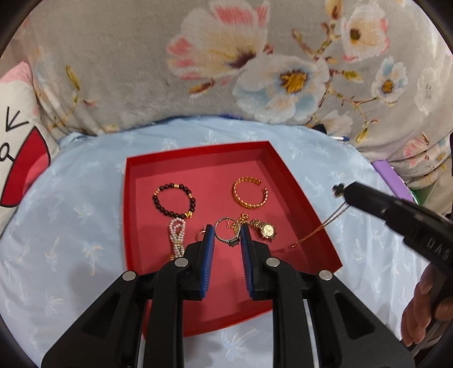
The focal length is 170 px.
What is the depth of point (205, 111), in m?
0.37
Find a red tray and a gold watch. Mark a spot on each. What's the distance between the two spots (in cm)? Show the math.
Red tray: pixel (209, 170), depth ≈ 29.8 cm
Gold watch: pixel (266, 229), depth ≈ 23.1 cm
Offset across the image ≈ 12.0 cm
Depth offset = 29.8 − 23.1 = 6.7 cm
Total distance = √(offset across the image² + depth offset²) = √(12.0² + 6.7²) = 13.7 cm
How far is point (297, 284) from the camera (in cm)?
6.0
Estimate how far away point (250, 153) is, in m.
0.31
